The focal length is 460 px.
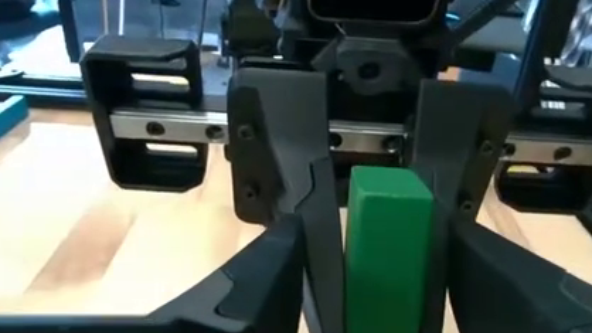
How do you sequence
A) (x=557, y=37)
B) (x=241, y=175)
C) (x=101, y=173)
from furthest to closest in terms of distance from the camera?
(x=557, y=37)
(x=101, y=173)
(x=241, y=175)

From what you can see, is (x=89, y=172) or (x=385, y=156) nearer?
(x=385, y=156)

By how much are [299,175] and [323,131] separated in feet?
0.050

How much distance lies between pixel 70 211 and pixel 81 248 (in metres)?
0.056

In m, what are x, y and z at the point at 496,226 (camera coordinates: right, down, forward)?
(0.186, 0.055, 0.416)

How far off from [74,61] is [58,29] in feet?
2.331

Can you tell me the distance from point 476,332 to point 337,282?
0.093 ft

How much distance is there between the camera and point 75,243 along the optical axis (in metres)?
0.373

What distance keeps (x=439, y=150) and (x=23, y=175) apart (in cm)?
44.7

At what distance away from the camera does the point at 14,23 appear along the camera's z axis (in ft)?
7.827

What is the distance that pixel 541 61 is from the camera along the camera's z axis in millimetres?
531

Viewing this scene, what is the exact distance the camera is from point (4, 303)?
316mm

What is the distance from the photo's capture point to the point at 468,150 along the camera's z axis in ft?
0.404

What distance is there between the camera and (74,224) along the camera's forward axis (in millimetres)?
392

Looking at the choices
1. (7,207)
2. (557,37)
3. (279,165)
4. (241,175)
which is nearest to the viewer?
(279,165)

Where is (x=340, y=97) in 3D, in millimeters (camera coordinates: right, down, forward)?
(15, -23, 153)

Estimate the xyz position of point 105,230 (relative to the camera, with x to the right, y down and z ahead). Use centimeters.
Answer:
(-15.7, 5.2, 38.8)

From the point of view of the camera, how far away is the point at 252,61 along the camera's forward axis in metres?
0.135

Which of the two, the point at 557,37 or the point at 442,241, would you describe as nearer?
the point at 442,241

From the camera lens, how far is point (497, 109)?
0.128m

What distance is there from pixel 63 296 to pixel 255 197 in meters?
0.240

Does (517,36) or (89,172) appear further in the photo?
(517,36)

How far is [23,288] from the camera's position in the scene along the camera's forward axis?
0.329 metres
